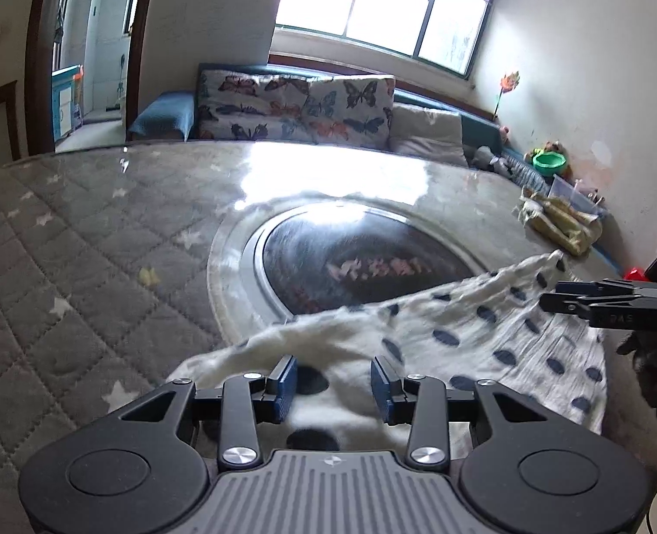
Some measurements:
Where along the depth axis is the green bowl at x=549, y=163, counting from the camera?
approximately 71.7in

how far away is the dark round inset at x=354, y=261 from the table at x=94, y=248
approximately 9.5in

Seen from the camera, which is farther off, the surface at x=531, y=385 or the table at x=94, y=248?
the table at x=94, y=248

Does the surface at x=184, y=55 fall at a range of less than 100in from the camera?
yes

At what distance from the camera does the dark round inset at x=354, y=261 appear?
approximately 11.8in

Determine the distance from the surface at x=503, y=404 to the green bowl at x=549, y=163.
approximately 96.0in

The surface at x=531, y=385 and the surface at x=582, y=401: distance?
approximately 2.1in

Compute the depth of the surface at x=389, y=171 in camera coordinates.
approximately 20.9in

